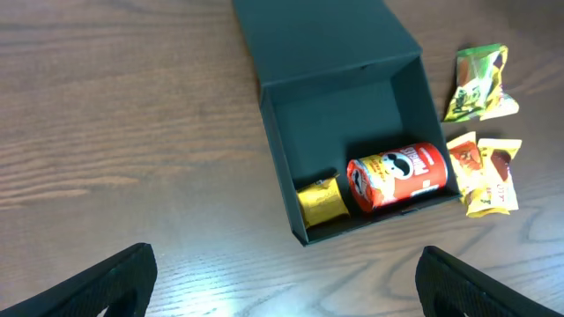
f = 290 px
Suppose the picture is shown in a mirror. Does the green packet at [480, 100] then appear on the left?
yes
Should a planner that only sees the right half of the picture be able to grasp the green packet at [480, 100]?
yes
